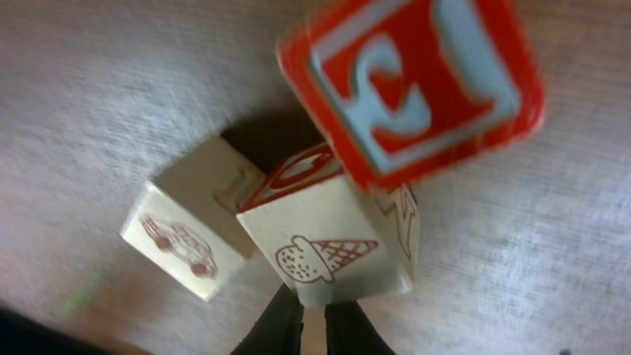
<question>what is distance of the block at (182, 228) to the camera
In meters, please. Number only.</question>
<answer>0.078</answer>
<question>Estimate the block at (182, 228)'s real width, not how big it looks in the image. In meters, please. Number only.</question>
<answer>0.030</answer>
